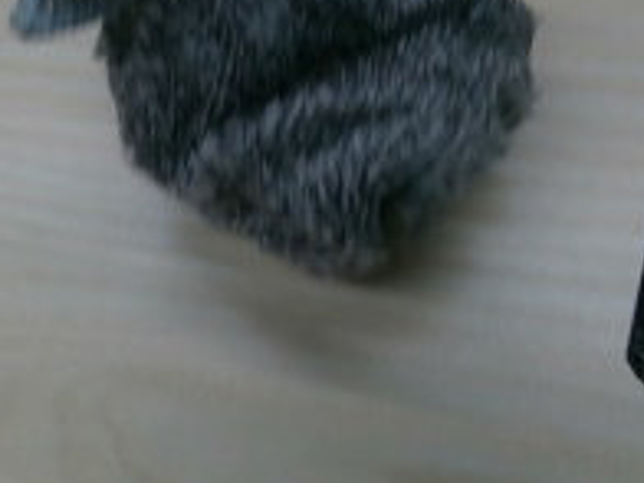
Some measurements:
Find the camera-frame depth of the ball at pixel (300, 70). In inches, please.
The ball at pixel (300, 70) sits about 6.0 in away.

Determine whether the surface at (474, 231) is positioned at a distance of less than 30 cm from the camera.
Yes.

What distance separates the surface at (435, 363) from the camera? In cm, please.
Estimated at 17.2 cm.

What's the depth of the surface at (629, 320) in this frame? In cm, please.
Around 17.4 cm.

